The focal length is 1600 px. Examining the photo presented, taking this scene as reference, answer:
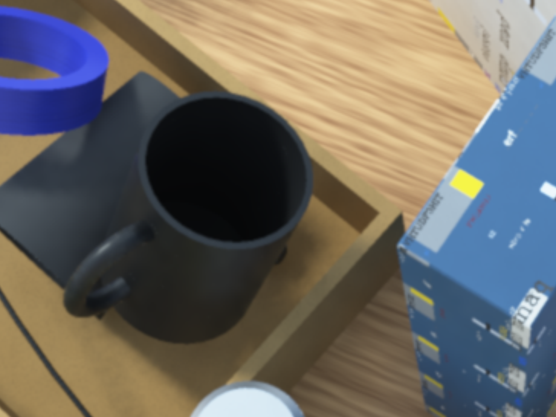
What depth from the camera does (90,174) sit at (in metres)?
0.768

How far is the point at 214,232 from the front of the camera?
77.3cm

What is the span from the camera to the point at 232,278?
68.7 cm

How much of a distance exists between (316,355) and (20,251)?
6.48 inches

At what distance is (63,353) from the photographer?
0.824 meters

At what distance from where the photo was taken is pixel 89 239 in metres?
0.763

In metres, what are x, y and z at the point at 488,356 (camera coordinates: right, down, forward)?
(0.079, 0.056, 0.597)

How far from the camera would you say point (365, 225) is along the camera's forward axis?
0.798m

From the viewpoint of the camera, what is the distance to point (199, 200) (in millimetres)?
774

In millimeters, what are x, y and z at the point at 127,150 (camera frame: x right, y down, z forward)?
(-73, -28, 773)

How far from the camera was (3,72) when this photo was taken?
88.0cm

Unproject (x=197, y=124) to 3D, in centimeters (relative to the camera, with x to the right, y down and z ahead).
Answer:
(-3.6, -3.7, 71.0)

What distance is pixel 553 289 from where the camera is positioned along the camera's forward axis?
0.523 metres
